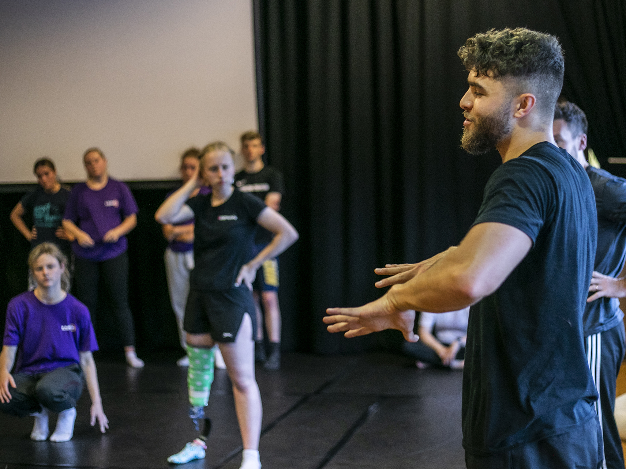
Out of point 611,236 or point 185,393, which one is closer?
point 611,236

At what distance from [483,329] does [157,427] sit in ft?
8.14

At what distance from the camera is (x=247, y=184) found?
4488 mm

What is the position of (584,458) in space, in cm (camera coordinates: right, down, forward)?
(48, 40, 120)

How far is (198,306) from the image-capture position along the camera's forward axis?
8.70 feet

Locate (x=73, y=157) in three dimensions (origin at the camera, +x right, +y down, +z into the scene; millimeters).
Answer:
(-1793, -581, 5064)

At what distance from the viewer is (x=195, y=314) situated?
8.71 feet

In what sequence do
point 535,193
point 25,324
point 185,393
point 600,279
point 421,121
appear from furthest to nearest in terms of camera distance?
point 421,121 > point 185,393 > point 25,324 > point 600,279 > point 535,193

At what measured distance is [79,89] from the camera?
5019mm

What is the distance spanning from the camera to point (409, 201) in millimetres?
4610

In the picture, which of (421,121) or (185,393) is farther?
(421,121)

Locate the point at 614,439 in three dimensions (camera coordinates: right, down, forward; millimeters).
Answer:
(950, 649, 2117)

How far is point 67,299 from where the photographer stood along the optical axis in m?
3.23

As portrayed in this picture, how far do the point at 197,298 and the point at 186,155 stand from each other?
2.22 m

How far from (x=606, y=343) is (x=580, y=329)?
3.46 ft

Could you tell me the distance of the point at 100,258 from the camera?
4547 millimetres

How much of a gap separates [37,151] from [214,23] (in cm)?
166

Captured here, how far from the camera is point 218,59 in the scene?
4.84 metres

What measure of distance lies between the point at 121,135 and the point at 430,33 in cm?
233

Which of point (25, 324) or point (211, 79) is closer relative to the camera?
point (25, 324)

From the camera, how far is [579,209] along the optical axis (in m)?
1.15

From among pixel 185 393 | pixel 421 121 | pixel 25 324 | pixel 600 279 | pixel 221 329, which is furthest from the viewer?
pixel 421 121

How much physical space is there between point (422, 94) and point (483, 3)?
0.69 meters
